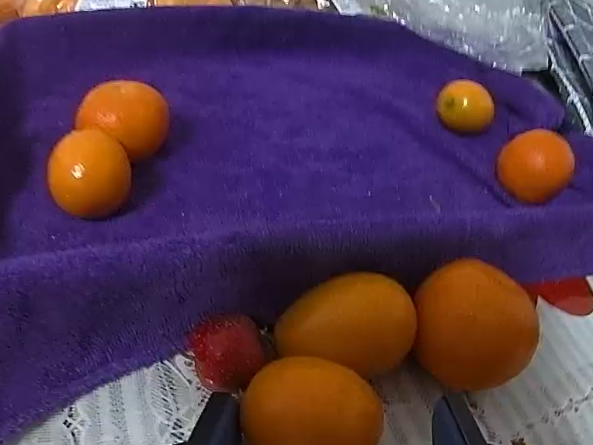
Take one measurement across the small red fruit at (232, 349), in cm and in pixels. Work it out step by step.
True span ≈ 2.0 cm
Edge pixels: (194, 366), (261, 337)
Apparent span = √((261 - 194)² + (366 - 337)²) = 73 px
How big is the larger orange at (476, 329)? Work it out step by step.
True span ≈ 4.1 cm
Edge pixels: (476, 259), (476, 389)
Apparent span = 389 - 259 = 130 px
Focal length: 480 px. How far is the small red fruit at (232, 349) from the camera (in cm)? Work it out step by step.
Depth = focal length · true span / apparent span = 480 · 2.0 / 73 = 13.2 cm
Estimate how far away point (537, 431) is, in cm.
15.0
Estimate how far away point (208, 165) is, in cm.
19.5
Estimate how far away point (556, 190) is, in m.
0.216
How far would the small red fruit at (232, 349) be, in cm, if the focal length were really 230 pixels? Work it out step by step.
Depth = focal length · true span / apparent span = 230 · 2.0 / 73 = 6.3 cm
